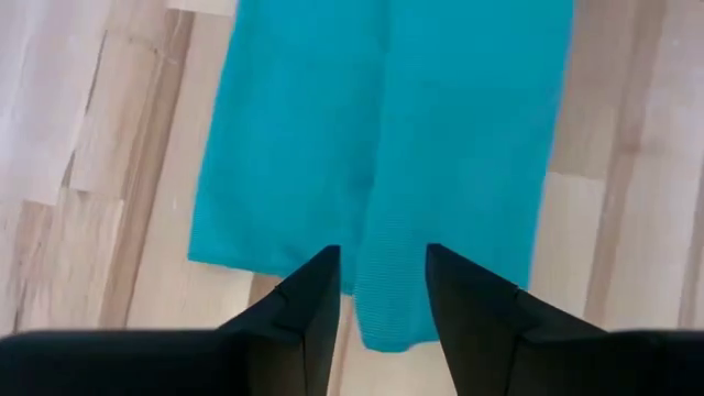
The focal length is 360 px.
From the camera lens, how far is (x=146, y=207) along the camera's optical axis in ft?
0.696

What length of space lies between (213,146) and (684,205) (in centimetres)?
25.9

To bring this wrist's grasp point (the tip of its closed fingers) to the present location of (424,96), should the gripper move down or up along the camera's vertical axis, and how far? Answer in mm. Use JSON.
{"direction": "up", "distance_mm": 76}

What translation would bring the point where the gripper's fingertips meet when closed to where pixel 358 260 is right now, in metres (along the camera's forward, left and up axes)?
(0.083, 0.009, -0.012)

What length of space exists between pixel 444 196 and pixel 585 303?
3.66 inches

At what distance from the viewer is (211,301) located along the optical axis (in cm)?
20.6

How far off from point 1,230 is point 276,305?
257 millimetres

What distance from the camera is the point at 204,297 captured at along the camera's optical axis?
0.206 metres

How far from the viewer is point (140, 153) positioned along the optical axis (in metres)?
0.215

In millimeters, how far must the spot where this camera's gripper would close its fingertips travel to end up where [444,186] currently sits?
92

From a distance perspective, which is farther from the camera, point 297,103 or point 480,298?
point 297,103

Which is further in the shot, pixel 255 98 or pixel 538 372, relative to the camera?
pixel 255 98

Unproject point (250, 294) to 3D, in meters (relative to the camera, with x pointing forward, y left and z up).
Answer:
(0.204, 0.060, -0.053)

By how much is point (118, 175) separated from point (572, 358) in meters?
0.244

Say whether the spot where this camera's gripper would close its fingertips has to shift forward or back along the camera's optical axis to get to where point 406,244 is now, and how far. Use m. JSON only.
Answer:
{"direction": "forward", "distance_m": 0.077}

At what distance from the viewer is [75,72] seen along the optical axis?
0.728 feet

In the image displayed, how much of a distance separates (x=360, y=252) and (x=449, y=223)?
0.050 metres

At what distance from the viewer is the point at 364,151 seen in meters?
0.201

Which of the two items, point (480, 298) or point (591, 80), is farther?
point (591, 80)

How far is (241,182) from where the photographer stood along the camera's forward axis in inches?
8.09

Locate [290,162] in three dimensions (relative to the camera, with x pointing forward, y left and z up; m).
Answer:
(0.204, 0.037, 0.022)

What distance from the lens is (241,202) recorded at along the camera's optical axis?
205 millimetres

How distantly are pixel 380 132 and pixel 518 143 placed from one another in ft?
0.244

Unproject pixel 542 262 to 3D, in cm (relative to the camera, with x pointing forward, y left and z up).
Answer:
(18.9, -10.0, -3.2)

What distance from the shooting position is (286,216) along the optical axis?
0.664ft
